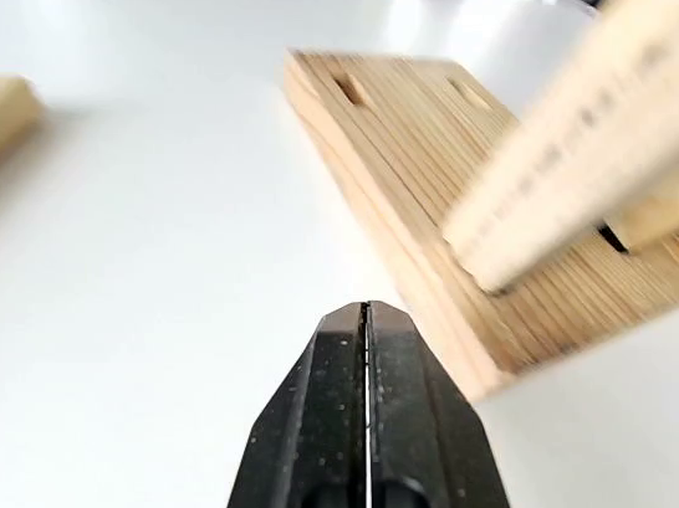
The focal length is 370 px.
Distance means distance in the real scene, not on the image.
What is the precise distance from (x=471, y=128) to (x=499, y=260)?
5.47 inches

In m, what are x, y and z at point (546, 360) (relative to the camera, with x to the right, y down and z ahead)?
(0.077, 0.040, 0.134)

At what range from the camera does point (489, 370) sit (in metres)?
0.129

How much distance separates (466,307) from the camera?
143 mm

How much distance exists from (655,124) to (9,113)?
0.252 meters

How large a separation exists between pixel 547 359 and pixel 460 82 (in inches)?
9.25

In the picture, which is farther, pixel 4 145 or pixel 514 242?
pixel 4 145

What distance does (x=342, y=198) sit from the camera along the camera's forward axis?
0.690ft

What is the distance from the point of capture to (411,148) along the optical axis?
0.699 feet

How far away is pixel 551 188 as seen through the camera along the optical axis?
11.6 centimetres

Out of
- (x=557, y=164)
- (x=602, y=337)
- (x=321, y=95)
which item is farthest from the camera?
(x=321, y=95)

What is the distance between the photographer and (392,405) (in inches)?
2.30

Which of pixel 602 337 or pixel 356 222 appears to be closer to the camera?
pixel 602 337

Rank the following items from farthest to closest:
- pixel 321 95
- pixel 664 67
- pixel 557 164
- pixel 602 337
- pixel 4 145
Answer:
1. pixel 321 95
2. pixel 4 145
3. pixel 602 337
4. pixel 557 164
5. pixel 664 67

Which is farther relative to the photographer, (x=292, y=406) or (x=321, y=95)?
(x=321, y=95)

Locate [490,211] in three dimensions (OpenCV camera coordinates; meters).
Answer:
(0.056, -0.016, 0.139)

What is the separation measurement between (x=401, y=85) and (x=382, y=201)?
0.407ft

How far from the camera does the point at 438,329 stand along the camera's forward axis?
0.499 feet

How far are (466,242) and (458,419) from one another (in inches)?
4.17

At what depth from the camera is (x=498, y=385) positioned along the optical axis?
0.421ft

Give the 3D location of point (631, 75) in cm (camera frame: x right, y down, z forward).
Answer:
(7.0, -4.3, 9.2)

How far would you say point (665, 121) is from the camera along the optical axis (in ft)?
0.296
